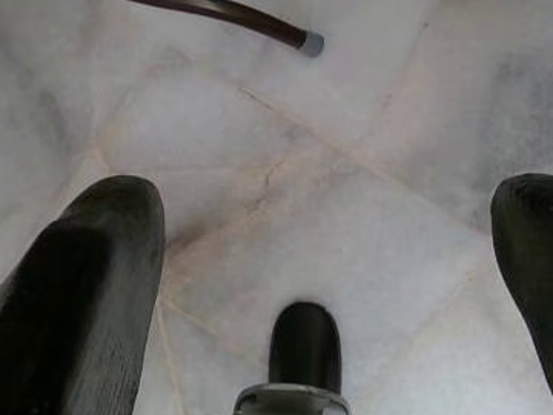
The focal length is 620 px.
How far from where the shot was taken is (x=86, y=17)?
0.719 meters

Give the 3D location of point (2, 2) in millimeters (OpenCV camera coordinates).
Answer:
(-342, -255, 737)

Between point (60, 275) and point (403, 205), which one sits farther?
point (403, 205)

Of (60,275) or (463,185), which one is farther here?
(463,185)

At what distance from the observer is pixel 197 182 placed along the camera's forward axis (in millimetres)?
684

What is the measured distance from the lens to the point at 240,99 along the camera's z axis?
0.689 metres

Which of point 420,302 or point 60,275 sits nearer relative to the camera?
point 60,275

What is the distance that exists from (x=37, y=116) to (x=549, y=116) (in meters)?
0.570

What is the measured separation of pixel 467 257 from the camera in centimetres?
65.0

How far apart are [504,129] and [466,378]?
0.844 feet

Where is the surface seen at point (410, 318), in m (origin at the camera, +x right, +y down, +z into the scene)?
(0.136, 0.112, 0.648)

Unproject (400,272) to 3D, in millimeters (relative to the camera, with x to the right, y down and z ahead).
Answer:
(127, 67, 654)

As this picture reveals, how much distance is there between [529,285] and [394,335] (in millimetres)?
571

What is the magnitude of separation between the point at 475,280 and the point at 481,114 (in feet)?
0.571

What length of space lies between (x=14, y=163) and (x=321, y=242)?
1.205 feet

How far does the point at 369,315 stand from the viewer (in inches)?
25.67

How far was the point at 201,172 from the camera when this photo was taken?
68.4cm

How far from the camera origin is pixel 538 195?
92 millimetres

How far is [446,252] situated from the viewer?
65.2 centimetres

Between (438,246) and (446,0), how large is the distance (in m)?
0.271

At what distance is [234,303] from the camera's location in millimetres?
665
